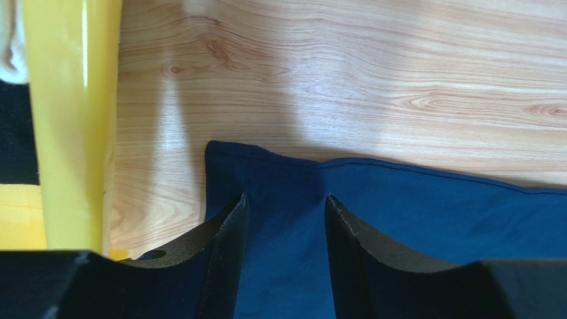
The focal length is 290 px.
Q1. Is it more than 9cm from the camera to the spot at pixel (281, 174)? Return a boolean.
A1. True

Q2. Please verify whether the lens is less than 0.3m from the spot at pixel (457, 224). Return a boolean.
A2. True

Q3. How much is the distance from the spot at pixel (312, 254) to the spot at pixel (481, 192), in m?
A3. Around 0.115m, point to point.

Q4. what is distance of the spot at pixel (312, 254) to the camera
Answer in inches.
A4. Depth: 7.2in.

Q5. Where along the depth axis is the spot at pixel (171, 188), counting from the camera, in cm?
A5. It's roughly 14.1cm from the lens.

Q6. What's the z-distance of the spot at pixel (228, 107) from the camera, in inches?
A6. 4.9in, roughly.

